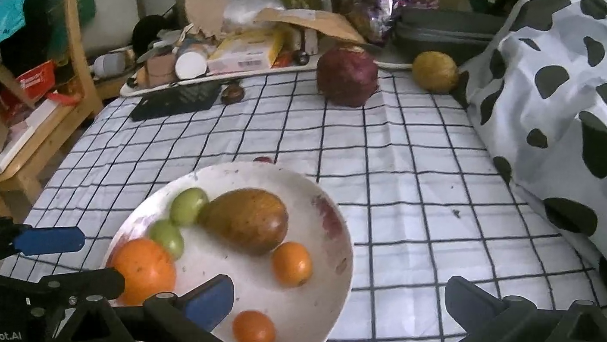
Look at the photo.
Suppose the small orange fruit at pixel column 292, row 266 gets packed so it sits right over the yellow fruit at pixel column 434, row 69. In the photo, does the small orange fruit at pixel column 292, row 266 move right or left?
right
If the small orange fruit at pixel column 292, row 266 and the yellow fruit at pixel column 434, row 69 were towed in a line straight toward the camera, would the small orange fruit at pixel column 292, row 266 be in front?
yes
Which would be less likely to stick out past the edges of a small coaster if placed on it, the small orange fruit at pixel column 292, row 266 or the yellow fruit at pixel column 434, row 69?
the small orange fruit
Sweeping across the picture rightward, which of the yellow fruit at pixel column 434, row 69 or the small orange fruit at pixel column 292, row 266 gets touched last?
the yellow fruit
